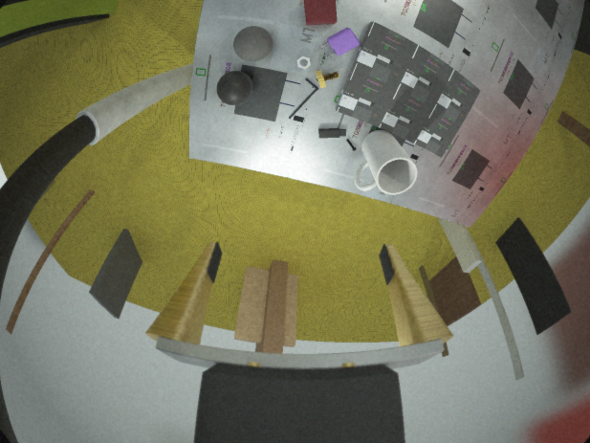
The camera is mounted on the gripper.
Tell me the distance between the camera and the surface at (198, 228). Tell me briefly.

Roughly 190.8 centimetres.

Does the gap between the lens and the charger located at (341, 42) exceed 20 centimetres?

Yes

is the mug located at (394, 171) more distant from the lens than the ball located at (234, 88)

Yes

Looking at this photo, what's the depth of the nut located at (301, 66)? Tell me briefly.

It's 28.9 centimetres away.

Find out if the hex key located at (307, 98) is farther than 20 centimetres from the camera

Yes

